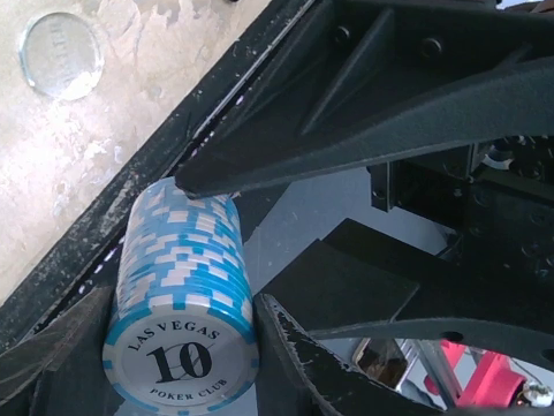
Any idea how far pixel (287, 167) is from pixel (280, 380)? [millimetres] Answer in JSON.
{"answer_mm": 61}
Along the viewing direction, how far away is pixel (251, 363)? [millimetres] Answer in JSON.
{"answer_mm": 126}
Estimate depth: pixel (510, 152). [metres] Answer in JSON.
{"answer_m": 0.180}
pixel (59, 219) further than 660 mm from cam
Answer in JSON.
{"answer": false}
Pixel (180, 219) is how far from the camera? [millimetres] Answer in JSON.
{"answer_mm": 145}
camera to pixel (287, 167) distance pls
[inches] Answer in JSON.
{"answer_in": 5.4}
